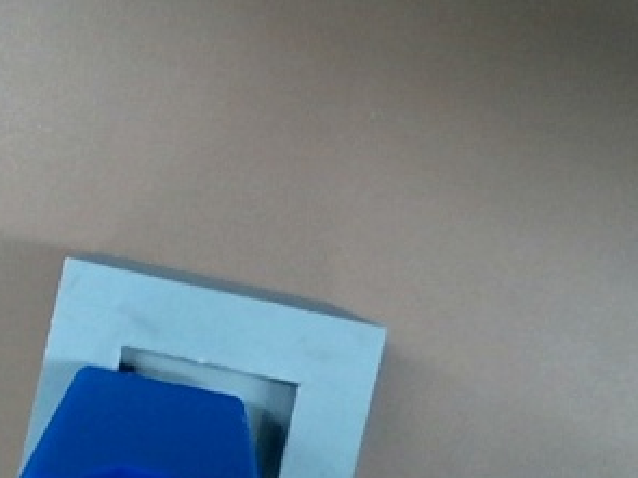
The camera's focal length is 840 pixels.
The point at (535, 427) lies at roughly 33cm from the camera.
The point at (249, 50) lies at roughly 31cm from the camera.
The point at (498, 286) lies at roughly 32cm from the camera.
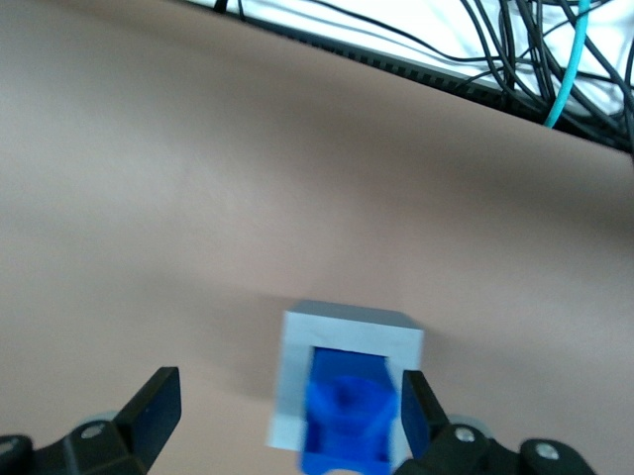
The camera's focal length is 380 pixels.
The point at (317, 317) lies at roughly 25cm from the camera.
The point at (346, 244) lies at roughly 33cm from the camera.
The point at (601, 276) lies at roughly 32cm from the camera.
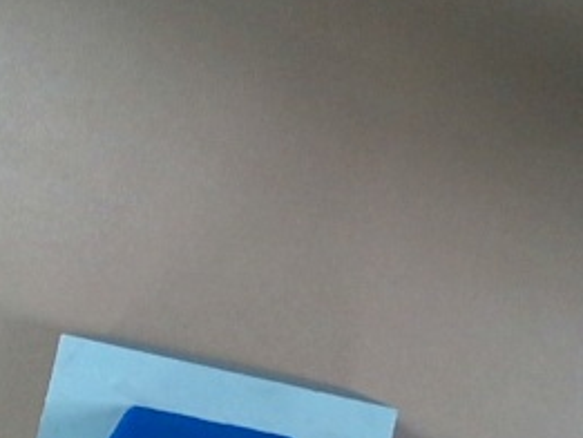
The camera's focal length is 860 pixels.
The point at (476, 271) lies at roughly 31cm from the camera.
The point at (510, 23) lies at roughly 32cm from the camera.
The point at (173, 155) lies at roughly 31cm from the camera.
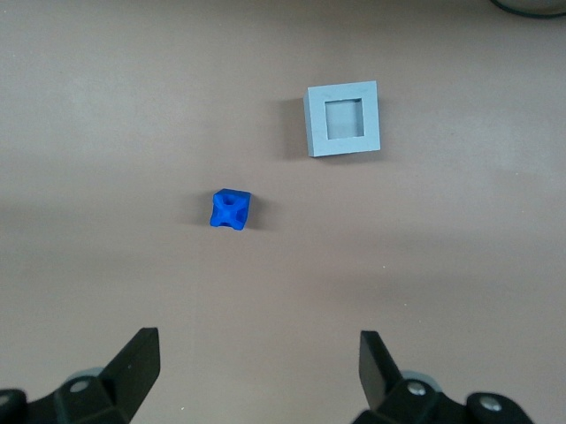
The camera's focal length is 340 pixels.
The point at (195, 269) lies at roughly 56cm from the camera.
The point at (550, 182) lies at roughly 56cm from the camera.
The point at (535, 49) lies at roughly 53cm from the camera.
